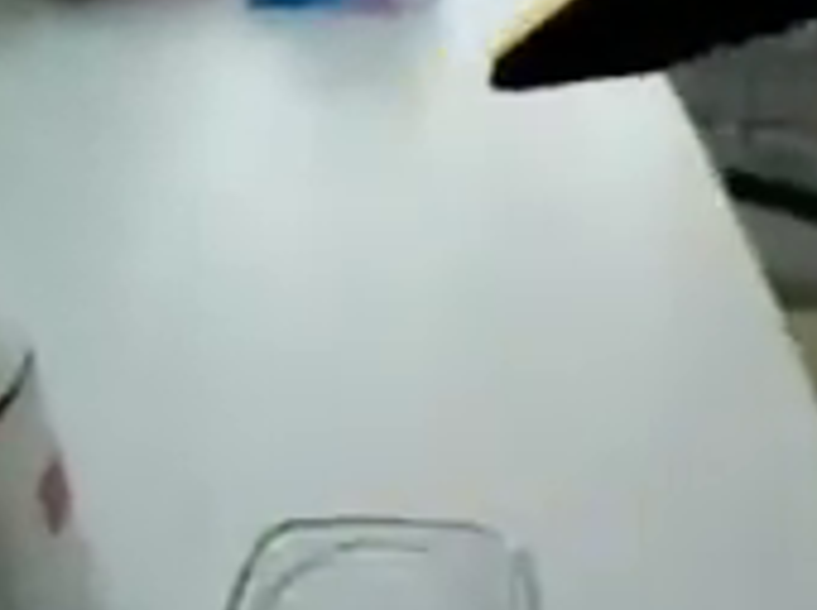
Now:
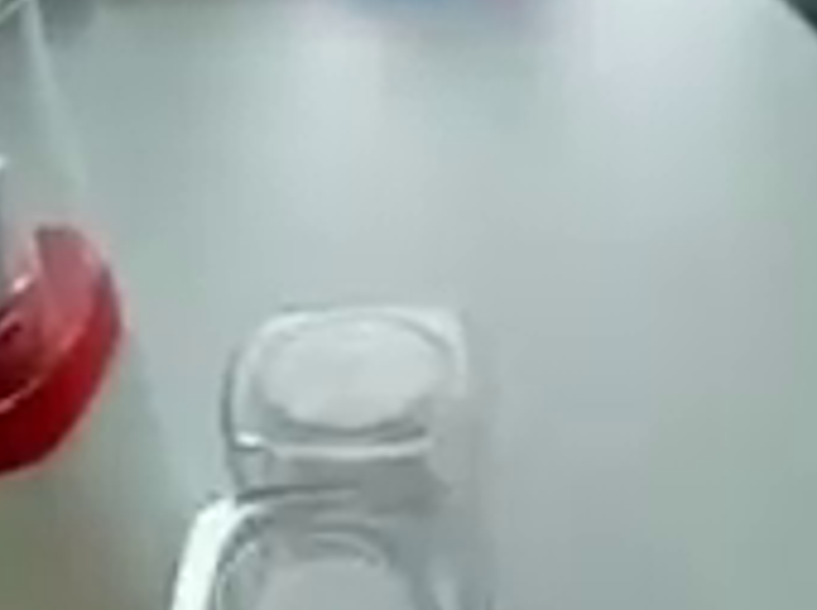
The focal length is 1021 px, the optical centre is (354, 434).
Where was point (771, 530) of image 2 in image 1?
[434, 440]
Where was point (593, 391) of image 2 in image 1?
[318, 334]
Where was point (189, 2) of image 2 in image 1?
[113, 30]
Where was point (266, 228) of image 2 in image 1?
[98, 210]
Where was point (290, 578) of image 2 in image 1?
moved
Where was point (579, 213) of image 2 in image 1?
[362, 201]
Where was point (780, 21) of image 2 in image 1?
hidden
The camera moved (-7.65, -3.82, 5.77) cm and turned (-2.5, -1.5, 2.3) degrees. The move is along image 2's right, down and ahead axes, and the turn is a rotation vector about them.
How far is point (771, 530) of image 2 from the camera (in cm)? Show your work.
In image 1: (434, 440)
Lens distortion: too large to triangulate
Estimated depth ≈ 25.0 cm
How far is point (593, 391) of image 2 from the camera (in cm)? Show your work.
In image 1: (318, 334)
Lens distortion: small
Corrected for the turn = (318, 334) rotated by (2.5, 1.5, -2.3) degrees = (340, 290)
Shift in x = 340 - 593 = -253 px
Pixels from centre = 340 - 354 = -14 px
Depth = (focal length × move right - pixels from centre × move ahead) / shift = (1021 × (-7.65) - (-14) × 5.77) / (-253) = (-7810.65 - (-80.78)) / (-253) = -7729.87 / (-253) = 30.6 cm
